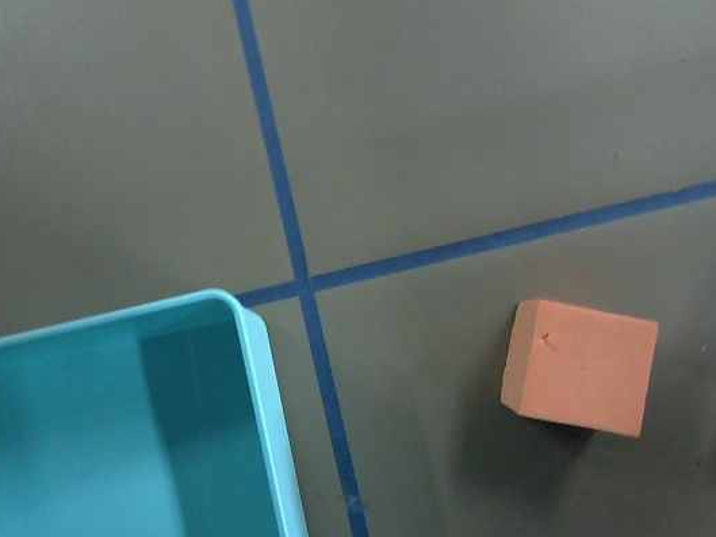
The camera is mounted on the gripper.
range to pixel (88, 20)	41 cm.
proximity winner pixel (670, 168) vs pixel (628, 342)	Pixel (628, 342).
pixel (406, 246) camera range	39 cm.
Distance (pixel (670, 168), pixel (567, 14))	12 cm.
